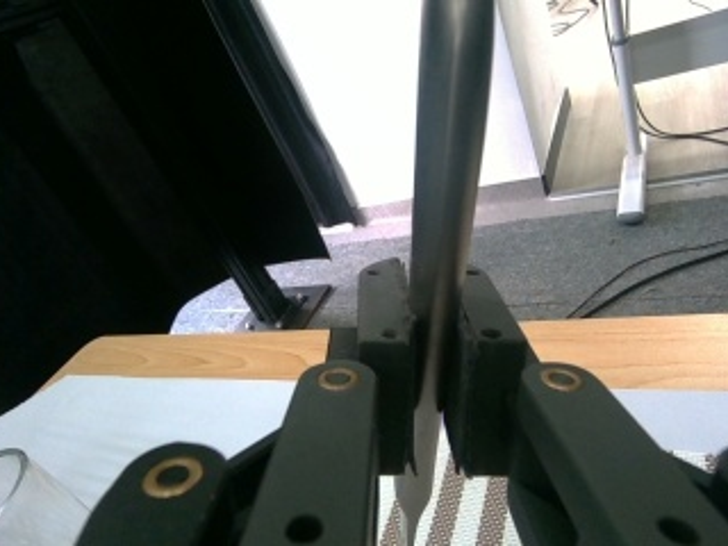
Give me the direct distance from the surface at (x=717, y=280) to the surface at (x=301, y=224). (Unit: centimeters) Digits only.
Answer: 105.1
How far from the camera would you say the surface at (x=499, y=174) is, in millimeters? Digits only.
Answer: 1677
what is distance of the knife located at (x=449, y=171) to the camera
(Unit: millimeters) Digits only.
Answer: 72
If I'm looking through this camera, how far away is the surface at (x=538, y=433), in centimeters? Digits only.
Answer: 6.5
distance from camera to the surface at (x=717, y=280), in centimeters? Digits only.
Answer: 105.2
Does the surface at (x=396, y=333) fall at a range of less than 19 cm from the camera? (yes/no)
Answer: Yes
